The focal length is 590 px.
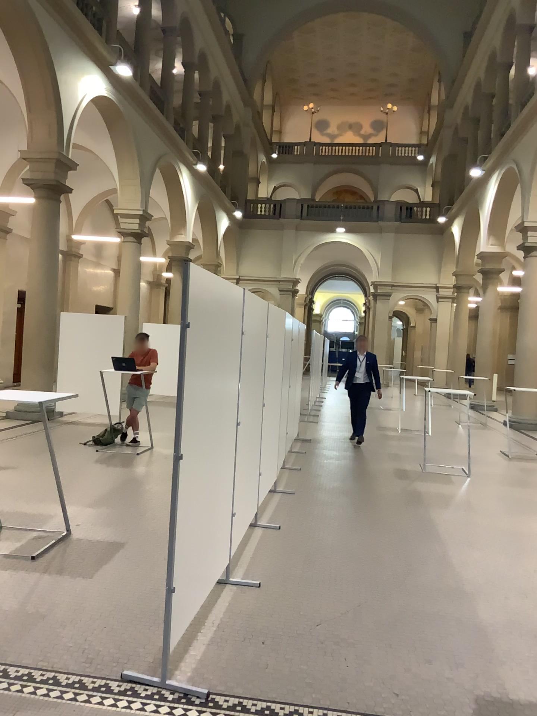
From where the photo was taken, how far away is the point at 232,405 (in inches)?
150

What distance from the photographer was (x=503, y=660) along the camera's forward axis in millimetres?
3080

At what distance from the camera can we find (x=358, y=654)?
10.0 ft

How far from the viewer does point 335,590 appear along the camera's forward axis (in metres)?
3.81

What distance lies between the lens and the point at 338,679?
282 cm

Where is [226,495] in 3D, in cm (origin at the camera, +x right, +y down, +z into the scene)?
(-26, 93, 380)

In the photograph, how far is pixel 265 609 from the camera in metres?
3.48

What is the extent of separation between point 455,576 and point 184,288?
2.87 meters

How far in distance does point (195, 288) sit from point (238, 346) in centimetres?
107

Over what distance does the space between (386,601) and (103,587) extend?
5.76 feet

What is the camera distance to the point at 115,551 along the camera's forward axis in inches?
169

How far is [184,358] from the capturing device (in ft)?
9.39

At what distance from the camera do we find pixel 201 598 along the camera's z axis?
317 cm

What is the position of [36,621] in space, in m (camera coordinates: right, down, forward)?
(-1.24, 1.46, 3.20)

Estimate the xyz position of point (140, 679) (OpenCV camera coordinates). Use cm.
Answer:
(-57, 148, 267)
